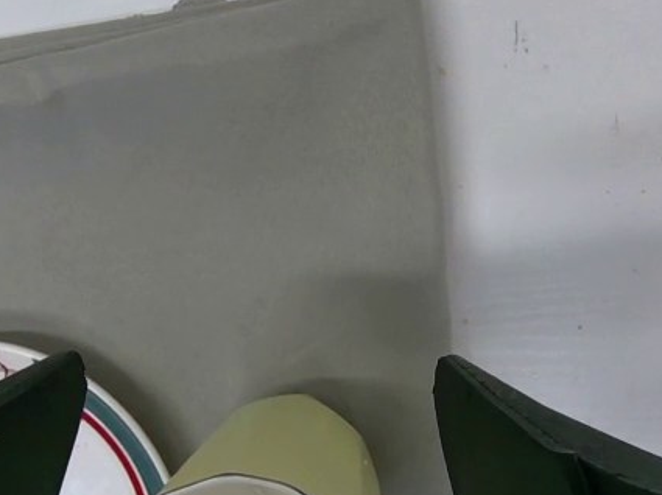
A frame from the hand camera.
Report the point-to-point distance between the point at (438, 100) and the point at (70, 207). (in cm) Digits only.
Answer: 17.6
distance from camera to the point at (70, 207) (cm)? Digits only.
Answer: 28.5
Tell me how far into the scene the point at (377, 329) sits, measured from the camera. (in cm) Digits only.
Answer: 27.1
